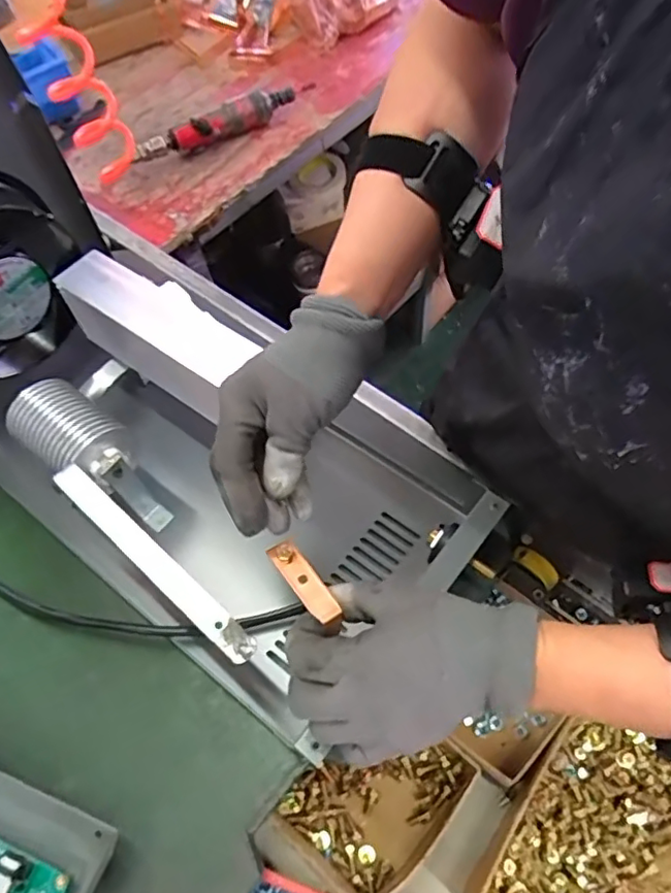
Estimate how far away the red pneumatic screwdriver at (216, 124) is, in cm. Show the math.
Opposite edges: (136, 154), (297, 94)
True span across the view ≈ 24.2 cm
Apparent span = √((297 - 136)² + (154 - 94)²) = 172 px
Focal length ≈ 600 px
Distance = focal length × true span / apparent span = 600 × 24.2 / 172 = 84.4 cm
